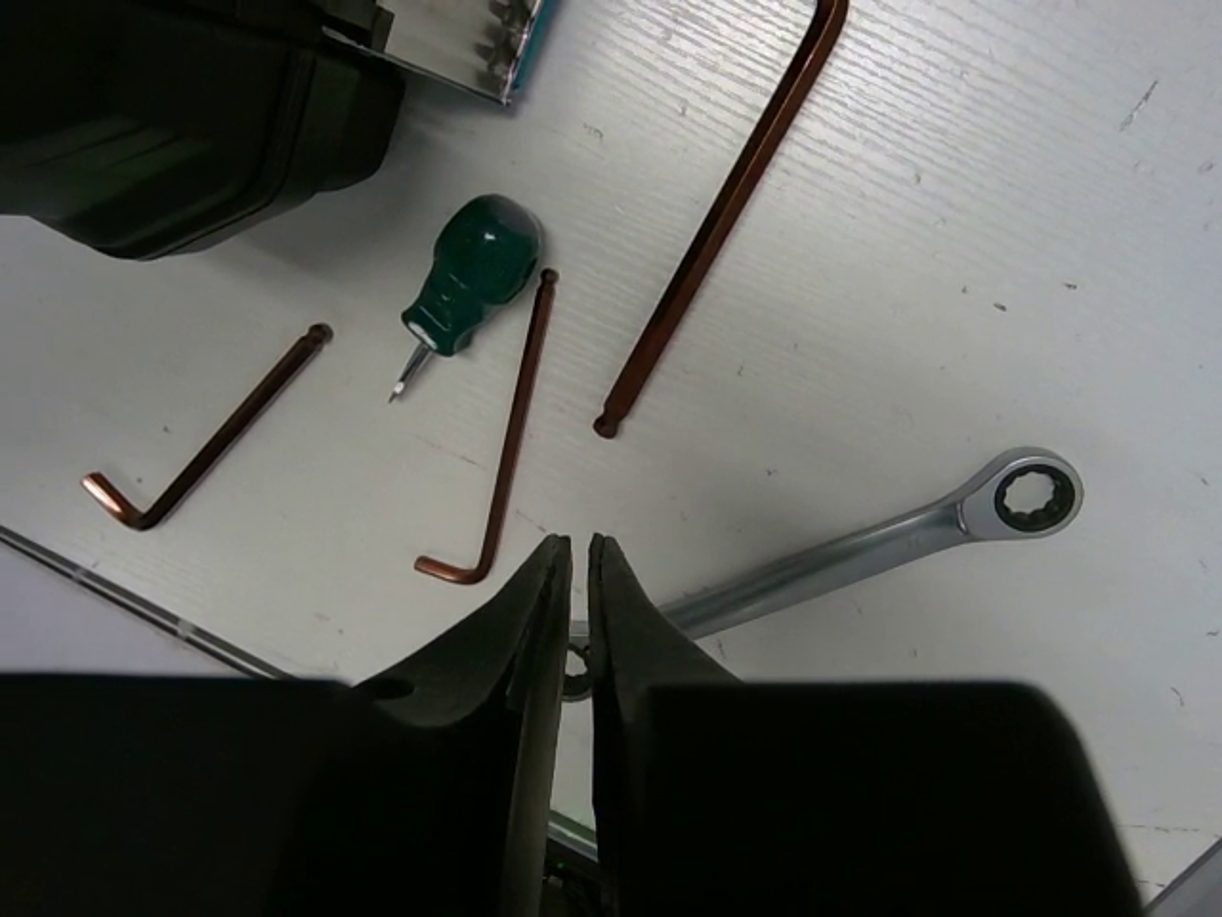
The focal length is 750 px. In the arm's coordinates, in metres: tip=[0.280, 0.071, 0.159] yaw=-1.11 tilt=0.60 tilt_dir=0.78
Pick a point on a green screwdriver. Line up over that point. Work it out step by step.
Green screwdriver: at (485, 253)
Where the gripper would land: (677, 394)
Offset right in the image ≈ -0.065 m
Offset up in the image ≈ 0.052 m
Image right, in the arm's axes = (cos(yaw), sin(yaw)) = (cos(-1.11), sin(-1.11)) = (0.445, -0.896)
Image up, in the arm's axes = (-sin(yaw), cos(yaw)) = (0.896, 0.445)
Move = offset right * image right + offset up * image up = -0.065 * (0.445, -0.896) + 0.052 * (0.896, 0.445) = (0.018, 0.081) m
Target = tip + move = (0.280, 0.071) + (0.018, 0.081) = (0.298, 0.152) m
Distance to move = sqrt(0.018^2 + 0.081^2) = 0.083 m
Lined up before the move (within 0.02 m)? 0.083 >= 0.02, so no
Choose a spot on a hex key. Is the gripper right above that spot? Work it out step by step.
Hex key: at (312, 342)
Where the gripper would land: (677, 394)
Offset right in the image ≈ -0.153 m
Offset up in the image ≈ 0.014 m
Image right, in the arm's axes = (cos(yaw), sin(yaw)) = (cos(-1.11), sin(-1.11)) = (0.445, -0.896)
Image up, in the arm's axes = (-sin(yaw), cos(yaw)) = (0.896, 0.445)
Move = offset right * image right + offset up * image up = -0.153 * (0.445, -0.896) + 0.014 * (0.896, 0.445) = (-0.056, 0.143) m
Target = tip + move = (0.280, 0.071) + (-0.056, 0.143) = (0.224, 0.214) m
Distance to move = sqrt((-0.056)^2 + 0.143^2) = 0.154 m
Lined up (within 0.02 m)? 0.154 >= 0.02, so no
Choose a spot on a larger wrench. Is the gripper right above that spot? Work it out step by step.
Larger wrench: at (974, 514)
Where the gripper would land: (677, 394)
Offset right in the image ≈ 0.111 m
Offset up in the image ≈ -0.036 m
Image right, in the arm's axes = (cos(yaw), sin(yaw)) = (cos(-1.11), sin(-1.11)) = (0.445, -0.896)
Image up, in the arm's axes = (-sin(yaw), cos(yaw)) = (0.896, 0.445)
Move = offset right * image right + offset up * image up = 0.111 * (0.445, -0.896) + (-0.036) * (0.896, 0.445) = (0.017, -0.115) m
Target = tip + move = (0.280, 0.071) + (0.017, -0.115) = (0.297, -0.044) m
Distance to move = sqrt(0.017^2 + (-0.115)^2) = 0.116 m
Lined up (within 0.02 m)? 0.116 >= 0.02, so no
